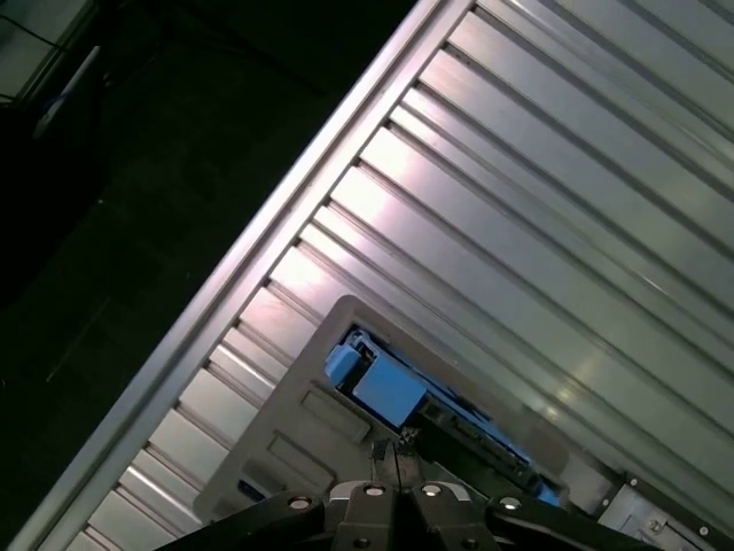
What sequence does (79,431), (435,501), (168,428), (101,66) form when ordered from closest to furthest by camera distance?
(435,501) → (168,428) → (101,66) → (79,431)

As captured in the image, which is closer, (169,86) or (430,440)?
(430,440)

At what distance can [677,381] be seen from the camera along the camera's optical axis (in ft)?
1.176

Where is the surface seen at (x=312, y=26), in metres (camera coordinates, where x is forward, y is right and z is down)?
(1.182, -0.138, -0.667)

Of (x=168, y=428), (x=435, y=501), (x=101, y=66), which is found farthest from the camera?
(x=101, y=66)

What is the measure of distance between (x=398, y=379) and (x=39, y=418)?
129.7 centimetres

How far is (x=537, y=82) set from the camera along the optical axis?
0.364 meters

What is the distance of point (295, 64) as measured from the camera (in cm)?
117.4

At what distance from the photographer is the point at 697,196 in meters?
0.361

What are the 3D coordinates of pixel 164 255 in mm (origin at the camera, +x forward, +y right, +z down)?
(1152, -511, -67)

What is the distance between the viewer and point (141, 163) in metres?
1.164

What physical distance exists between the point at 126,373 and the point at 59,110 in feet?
2.058

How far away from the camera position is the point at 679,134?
362 millimetres

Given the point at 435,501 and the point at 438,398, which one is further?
the point at 438,398

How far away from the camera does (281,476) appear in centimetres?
34.2

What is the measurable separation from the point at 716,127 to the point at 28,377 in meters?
1.427

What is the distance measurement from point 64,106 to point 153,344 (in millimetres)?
577

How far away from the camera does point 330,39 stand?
1179 millimetres

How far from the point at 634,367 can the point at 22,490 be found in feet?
4.616

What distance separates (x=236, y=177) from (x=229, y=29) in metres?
0.359

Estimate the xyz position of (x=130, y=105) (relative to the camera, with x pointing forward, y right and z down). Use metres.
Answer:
(1.171, -0.611, -0.460)

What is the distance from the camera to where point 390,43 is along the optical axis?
364 millimetres

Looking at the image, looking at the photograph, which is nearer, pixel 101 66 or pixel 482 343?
pixel 482 343
